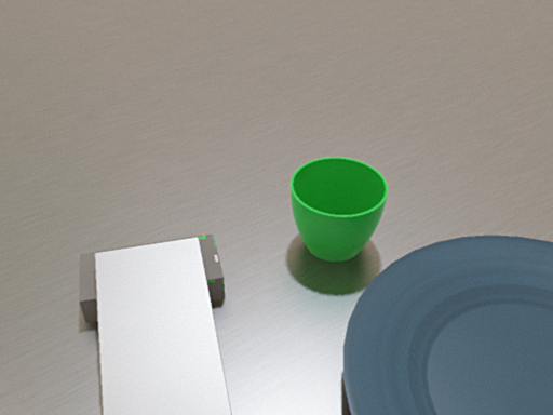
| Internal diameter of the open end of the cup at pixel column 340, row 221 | 4.5 cm |
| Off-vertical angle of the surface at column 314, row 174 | 5 degrees |
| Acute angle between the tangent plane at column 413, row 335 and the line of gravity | 64 degrees |
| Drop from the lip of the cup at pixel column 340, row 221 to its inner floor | 3.3 cm |
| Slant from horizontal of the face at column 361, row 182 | 83 degrees |
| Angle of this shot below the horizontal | 40 degrees |
